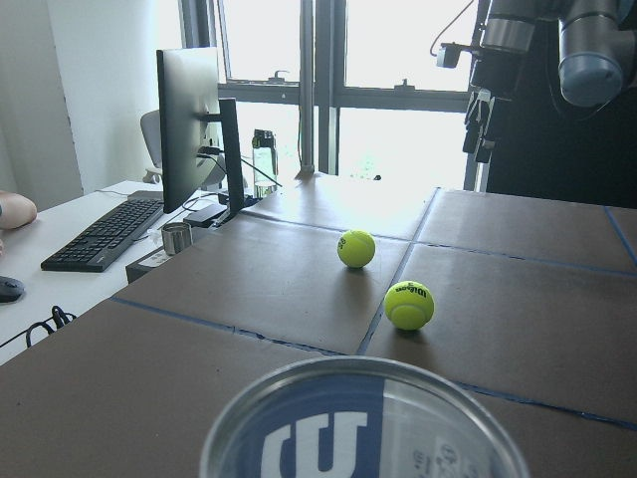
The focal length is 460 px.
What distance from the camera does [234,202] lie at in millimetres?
1212

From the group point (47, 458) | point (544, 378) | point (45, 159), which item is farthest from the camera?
point (45, 159)

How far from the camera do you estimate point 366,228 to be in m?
0.983

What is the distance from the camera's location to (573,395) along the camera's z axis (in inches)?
20.50

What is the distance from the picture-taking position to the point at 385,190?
1.232 m

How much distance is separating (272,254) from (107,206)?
759 mm

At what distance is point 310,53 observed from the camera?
1241 mm

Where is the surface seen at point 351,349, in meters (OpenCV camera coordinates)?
(0.043, 0.139, 0.600)

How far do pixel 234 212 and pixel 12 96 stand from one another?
150.3cm

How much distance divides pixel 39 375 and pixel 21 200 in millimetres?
848

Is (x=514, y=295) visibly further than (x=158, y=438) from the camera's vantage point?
Yes

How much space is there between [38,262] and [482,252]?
37.34 inches

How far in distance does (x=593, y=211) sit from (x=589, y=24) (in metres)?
0.590

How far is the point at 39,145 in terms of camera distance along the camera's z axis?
2088 mm

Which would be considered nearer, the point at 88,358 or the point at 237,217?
the point at 88,358

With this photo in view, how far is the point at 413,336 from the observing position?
24.70 inches

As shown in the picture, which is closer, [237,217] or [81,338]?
[81,338]

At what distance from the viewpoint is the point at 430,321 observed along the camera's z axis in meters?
0.661

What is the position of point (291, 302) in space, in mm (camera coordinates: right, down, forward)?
(-42, 92, 707)

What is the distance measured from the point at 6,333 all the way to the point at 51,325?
0.068m

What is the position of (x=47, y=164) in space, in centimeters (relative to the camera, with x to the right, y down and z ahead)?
(-124.3, -35.2, 211.4)

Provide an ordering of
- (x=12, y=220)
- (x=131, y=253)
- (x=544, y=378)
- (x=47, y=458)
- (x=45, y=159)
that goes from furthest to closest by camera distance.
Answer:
(x=45, y=159) > (x=12, y=220) > (x=131, y=253) > (x=544, y=378) > (x=47, y=458)

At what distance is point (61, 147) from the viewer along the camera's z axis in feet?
6.731
